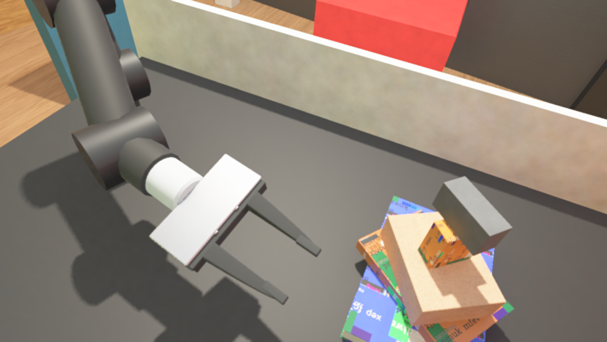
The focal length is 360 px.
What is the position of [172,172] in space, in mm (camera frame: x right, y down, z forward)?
(-147, 1, 408)

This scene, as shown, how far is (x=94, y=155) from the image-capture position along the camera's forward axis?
0.406m

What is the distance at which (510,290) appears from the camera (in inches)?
21.06

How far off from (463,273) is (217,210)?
305 mm

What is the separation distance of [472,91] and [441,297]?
0.358m

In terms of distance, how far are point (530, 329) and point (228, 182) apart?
0.452 metres

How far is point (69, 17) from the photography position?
0.453 meters

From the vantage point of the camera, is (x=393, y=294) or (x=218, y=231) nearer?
(x=218, y=231)

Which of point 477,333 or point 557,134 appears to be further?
point 557,134

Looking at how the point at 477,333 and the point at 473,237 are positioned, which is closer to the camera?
the point at 473,237

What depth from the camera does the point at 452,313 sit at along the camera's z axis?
1.400 feet

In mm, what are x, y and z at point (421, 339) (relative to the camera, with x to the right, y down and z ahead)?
(145, 208, 450)

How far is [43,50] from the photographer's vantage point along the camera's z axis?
6.606 feet

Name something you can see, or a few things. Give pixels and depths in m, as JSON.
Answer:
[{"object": "block", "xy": [471, 216], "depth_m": 0.378}, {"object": "box", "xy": [440, 284], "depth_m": 0.432}]

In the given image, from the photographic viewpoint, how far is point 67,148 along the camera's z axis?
2.147 ft

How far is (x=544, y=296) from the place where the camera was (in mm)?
533

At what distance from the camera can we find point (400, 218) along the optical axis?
0.494 metres

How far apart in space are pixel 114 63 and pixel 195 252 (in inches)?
10.64
